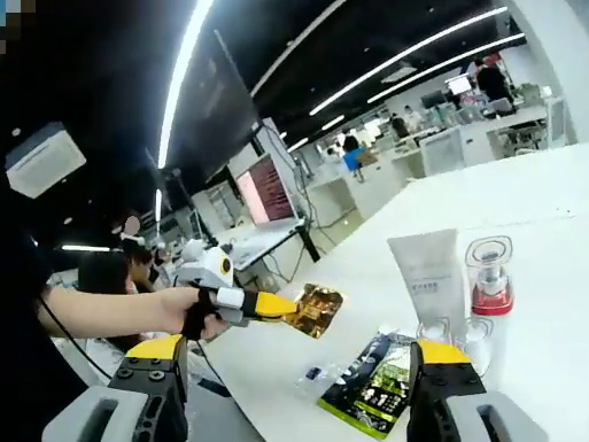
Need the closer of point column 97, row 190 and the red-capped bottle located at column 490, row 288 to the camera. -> The red-capped bottle located at column 490, row 288.
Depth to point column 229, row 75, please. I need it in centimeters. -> 56.9 cm.
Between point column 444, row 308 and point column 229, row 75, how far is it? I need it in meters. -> 0.698 m.
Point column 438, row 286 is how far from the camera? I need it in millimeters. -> 166 mm.
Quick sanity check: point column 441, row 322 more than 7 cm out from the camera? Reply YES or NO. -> YES.
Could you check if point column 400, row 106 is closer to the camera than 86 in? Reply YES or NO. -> NO.
